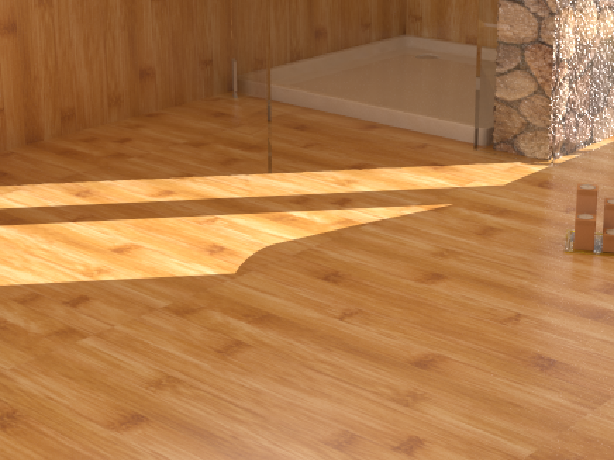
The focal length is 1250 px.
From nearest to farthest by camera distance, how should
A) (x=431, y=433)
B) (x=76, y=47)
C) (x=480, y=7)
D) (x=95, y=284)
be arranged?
(x=431, y=433), (x=95, y=284), (x=480, y=7), (x=76, y=47)

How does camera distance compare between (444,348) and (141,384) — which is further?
(444,348)

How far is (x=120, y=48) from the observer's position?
3772 mm

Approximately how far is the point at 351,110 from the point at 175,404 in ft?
6.22

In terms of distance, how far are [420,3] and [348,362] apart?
8.99 ft

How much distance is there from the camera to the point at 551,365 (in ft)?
7.46

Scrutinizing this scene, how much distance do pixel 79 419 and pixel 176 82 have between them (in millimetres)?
2073

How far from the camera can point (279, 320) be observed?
8.03 ft

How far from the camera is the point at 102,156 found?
3.47m

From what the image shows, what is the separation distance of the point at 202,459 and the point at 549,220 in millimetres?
1317

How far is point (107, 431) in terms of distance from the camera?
203 cm

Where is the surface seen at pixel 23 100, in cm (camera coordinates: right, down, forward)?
(-82, -37, 354)

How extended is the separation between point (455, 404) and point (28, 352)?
2.56 feet

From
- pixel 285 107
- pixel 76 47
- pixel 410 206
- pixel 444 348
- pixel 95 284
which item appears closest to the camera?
pixel 444 348

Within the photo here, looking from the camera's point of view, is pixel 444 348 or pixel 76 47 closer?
pixel 444 348

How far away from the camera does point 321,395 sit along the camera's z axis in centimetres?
216

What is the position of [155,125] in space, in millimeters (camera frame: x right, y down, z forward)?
(-462, -317, 3781)

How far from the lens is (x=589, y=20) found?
335cm

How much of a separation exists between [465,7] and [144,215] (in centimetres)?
205

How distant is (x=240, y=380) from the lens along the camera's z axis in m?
2.21

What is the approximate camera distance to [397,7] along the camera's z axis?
477cm

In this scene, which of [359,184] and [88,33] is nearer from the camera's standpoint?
[359,184]

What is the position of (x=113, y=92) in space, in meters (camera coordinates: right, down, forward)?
(-0.60, -0.42, 3.79)
